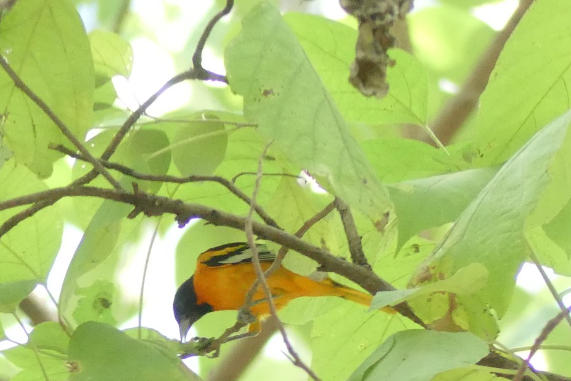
1. distance from camera to the bird located at (237, 279) in inches? Just the number.
34.9
2. Please report the distance between the lens and the surface at (36, 369). Give it in inches. Just the number.
21.5
3. Depth of the surface at (566, 24) from the viewer in inches? Just the number.
20.2
